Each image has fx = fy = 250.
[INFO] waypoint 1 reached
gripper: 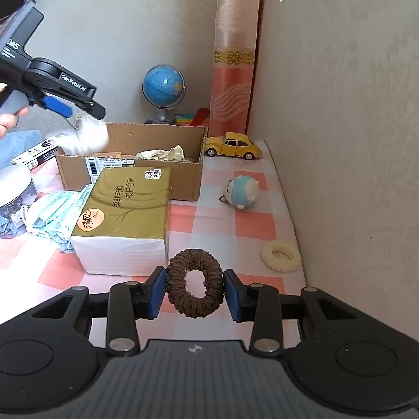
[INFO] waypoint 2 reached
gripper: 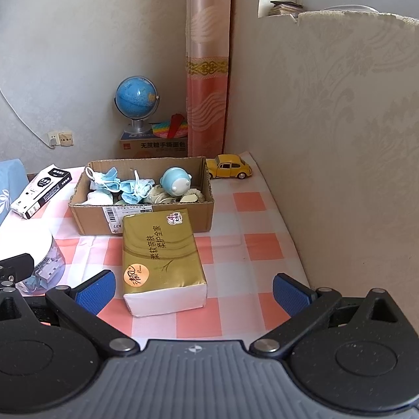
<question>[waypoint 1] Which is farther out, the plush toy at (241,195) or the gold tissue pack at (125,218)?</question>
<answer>That's the plush toy.</answer>
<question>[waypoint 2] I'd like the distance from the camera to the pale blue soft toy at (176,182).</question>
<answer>Maybe 38.7 centimetres.</answer>
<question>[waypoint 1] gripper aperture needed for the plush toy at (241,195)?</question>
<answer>I'd estimate 4.6 centimetres.</answer>
